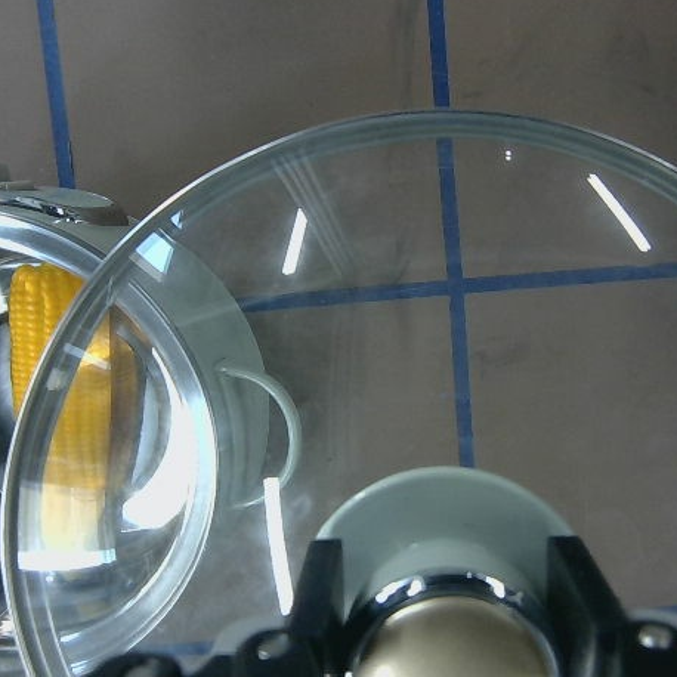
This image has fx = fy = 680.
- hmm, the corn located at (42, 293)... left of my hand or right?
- left
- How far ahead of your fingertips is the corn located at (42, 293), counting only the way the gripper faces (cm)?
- 19.7 centimetres
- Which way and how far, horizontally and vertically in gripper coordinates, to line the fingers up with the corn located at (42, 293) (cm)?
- 19.2 centimetres to the left, 5.6 centimetres up
